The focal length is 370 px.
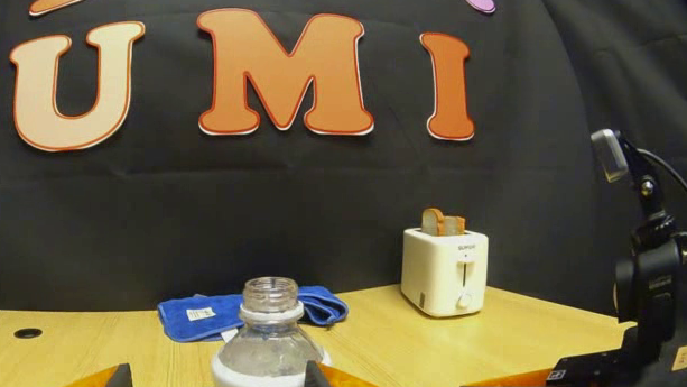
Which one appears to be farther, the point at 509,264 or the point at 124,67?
the point at 509,264

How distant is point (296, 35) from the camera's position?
0.687m

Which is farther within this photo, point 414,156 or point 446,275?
point 414,156

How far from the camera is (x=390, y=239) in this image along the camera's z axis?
81.7cm

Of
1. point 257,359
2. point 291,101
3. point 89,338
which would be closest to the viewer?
point 257,359

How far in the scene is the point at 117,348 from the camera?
416 mm

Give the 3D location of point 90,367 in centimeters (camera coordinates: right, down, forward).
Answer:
(-32.3, 27.4, 34.0)

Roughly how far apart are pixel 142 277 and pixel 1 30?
726 mm

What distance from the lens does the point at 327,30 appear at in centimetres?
70.7

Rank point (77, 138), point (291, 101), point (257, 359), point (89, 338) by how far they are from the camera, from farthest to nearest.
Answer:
point (291, 101) > point (77, 138) > point (89, 338) > point (257, 359)

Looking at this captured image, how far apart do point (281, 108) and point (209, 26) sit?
0.240 meters

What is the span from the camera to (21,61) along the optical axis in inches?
17.95

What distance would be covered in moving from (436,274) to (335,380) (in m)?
0.530

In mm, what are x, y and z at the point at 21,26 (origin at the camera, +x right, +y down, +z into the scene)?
(-634, -453, 460)

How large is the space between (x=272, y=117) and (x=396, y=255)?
1.468 feet

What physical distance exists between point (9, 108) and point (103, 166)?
26.2cm

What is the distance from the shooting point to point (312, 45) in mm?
694

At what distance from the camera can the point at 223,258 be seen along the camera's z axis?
0.661 meters

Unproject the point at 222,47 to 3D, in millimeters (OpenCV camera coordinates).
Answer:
(-210, -327, 617)

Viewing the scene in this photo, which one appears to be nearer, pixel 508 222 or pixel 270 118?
pixel 270 118

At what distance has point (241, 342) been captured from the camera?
155 millimetres

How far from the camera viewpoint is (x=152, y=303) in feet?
2.000

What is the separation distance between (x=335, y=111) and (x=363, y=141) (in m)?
0.093
